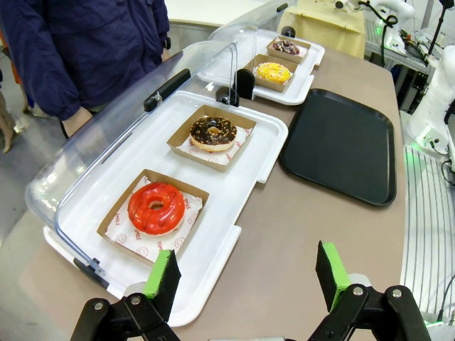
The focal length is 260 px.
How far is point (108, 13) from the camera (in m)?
0.483
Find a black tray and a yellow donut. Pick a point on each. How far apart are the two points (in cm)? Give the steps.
Black tray: pixel (338, 147), depth ≈ 54.5 cm
Yellow donut: pixel (275, 72), depth ≈ 67.1 cm
Difference in the image plane ≈ 25.1 cm
Depth difference = 67.1 − 54.5 = 12.6 cm
Straight-line distance = √(difference in the image plane² + depth difference²) = √(25.1² + 12.6²) = 28.1 cm
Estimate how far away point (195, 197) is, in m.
0.433
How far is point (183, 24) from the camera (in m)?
1.098
